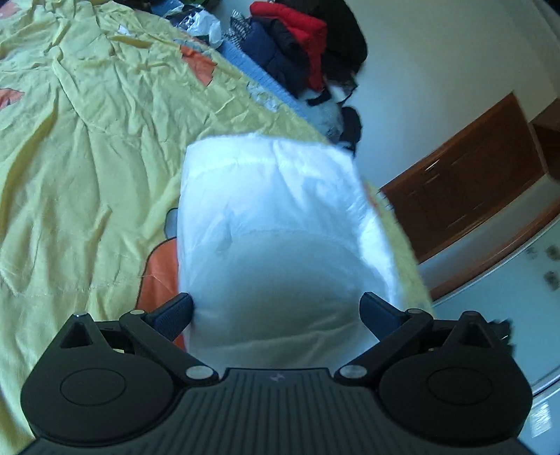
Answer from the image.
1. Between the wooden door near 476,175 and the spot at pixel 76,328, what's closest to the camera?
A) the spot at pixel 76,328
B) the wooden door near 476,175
A)
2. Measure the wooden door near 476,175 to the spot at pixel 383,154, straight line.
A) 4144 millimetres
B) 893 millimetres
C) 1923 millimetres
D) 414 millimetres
B)
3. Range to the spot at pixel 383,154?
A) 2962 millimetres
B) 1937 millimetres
B)
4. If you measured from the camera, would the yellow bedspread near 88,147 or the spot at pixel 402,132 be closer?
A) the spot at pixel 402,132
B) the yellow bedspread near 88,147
B)
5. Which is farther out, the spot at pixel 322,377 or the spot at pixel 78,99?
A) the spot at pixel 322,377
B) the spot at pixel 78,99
B)
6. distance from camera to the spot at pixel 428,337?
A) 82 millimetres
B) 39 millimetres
A)
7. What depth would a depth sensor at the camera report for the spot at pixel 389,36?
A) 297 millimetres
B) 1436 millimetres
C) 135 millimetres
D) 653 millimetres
B)
